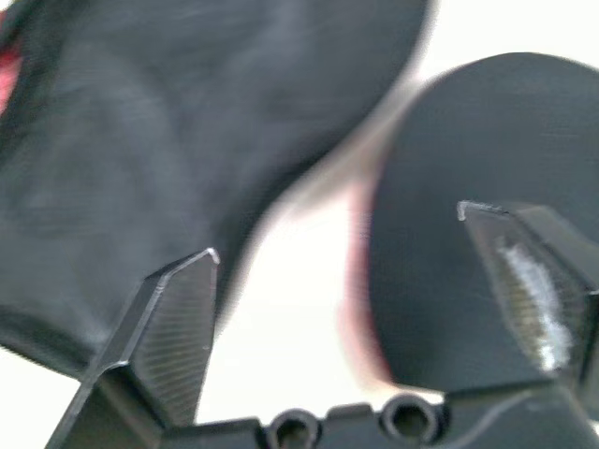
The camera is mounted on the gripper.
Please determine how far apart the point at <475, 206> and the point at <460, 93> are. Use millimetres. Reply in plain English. Just about 96 millimeters.
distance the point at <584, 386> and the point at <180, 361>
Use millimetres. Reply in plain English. Approximately 74 millimeters.
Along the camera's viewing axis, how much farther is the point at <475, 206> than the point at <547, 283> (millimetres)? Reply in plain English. It's 27 millimeters farther away.
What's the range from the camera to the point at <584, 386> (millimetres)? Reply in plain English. Its depth is about 62 millimeters.
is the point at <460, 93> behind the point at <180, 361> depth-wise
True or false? true
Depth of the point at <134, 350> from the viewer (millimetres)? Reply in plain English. The point at <134, 350> sits about 62 millimeters away.
